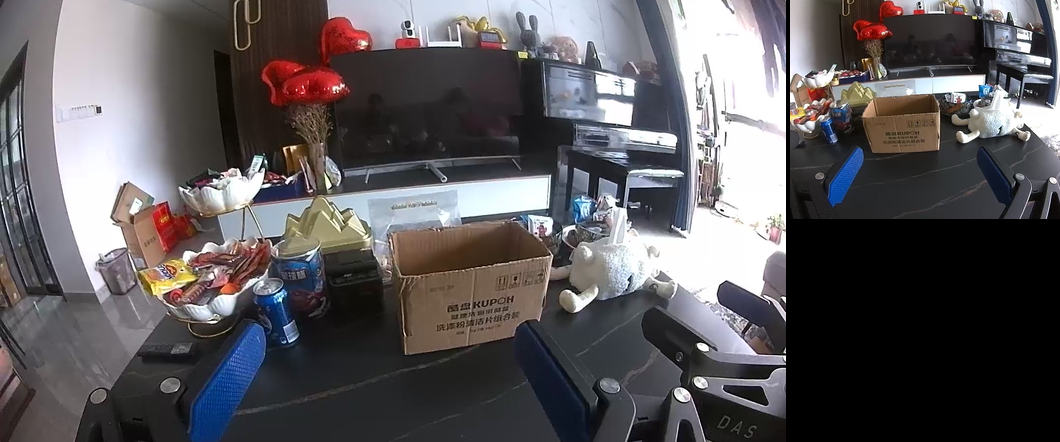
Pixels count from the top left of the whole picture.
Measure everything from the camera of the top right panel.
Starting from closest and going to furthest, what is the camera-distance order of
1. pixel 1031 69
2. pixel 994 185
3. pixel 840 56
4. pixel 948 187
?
pixel 994 185
pixel 948 187
pixel 1031 69
pixel 840 56

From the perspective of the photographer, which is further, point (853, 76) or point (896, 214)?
point (853, 76)

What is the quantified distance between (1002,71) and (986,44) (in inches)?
22.81

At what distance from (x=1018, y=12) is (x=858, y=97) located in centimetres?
261.0

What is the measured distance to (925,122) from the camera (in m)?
0.40

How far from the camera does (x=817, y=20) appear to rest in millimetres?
1876

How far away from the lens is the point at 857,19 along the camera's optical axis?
57.00 inches

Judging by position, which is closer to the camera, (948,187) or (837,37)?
(948,187)

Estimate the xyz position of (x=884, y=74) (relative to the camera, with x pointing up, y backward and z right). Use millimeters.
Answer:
(440, -1669, -509)

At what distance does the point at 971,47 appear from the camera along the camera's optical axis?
1.68m

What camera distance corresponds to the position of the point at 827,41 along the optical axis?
8.029ft

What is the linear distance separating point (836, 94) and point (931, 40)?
1.40 metres

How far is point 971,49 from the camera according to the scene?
1.69 meters

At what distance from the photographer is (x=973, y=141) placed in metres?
0.49

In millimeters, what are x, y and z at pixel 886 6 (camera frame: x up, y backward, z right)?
(1286, -1331, -467)

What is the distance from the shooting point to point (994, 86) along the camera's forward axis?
26.73 inches

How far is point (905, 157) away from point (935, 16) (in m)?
1.68
